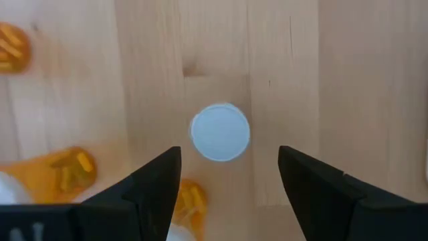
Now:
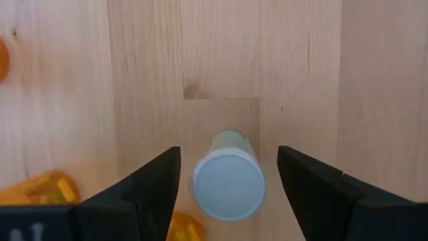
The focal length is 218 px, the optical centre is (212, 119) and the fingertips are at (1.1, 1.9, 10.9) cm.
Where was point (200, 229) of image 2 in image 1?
[202, 193]
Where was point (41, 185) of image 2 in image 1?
[62, 159]
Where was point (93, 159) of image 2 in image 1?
[107, 136]
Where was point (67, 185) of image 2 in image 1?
[85, 158]
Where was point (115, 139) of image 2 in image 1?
[125, 118]
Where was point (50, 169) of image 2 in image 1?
[70, 145]
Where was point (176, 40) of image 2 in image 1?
[175, 24]
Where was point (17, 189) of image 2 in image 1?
[43, 161]
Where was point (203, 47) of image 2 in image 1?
[199, 29]
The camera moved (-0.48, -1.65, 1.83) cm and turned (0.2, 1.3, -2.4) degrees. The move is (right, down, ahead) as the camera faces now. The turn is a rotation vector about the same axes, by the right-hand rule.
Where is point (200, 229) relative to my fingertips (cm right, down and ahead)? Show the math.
Same point in image 1: (202, 193)
Lens distortion: small
Without the rotation = (202, 193) rotated by (-0.2, -1.3, 2.4) degrees = (194, 193)
Shift in y = 193 - 229 = -36 px
Pixels from centre = 193 - 119 = 74 px
Depth = (focal length · move down - pixels from centre · move ahead) / shift = (218 · (-1.65) - 74 · 1.83) / (-36) = (-359.7 - 135.42) / (-36) = -495.12 / (-36) = 13.8 cm
Right of the camera = (x - centre x) · depth / focal length = (200 - 212) · 13.8 / 218 = -0.8 cm
Down from the camera = (y - centre y) · depth / focal length = (229 - 119) · 13.8 / 218 = 7.0 cm
Offset = (right, down, depth) - fingertips = (-0.8, 7.0, 13.8) - (1.1, 1.9, 10.9) = (-1.9, 5.1, 2.9) cm
Would the fingertips close on that exact spot? no
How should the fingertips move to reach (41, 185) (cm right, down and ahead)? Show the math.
Same point in image 1: (62, 159)
Lens distortion: small
Without the rotation = (62, 159) rotated by (-0.2, -1.3, 2.4) degrees = (53, 154)
Shift in y = 154 - 185 = -31 px
Pixels from centre = 154 - 119 = 35 px
Depth = (focal length · move down - pixels from centre · move ahead) / shift = (218 · (-1.65) - 35 · 1.83) / (-31) = (-359.7 - 64.05) / (-31) = -423.75 / (-31) = 13.7 cm
Right of the camera ≈ -10.9 cm
Down from the camera ≈ 4.3 cm
Offset = (right, down, depth) - fingertips = (-10.9, 4.3, 13.7) - (1.1, 1.9, 10.9) = (-12.0, 2.4, 2.8) cm
Would the fingertips close on that exact spot? no
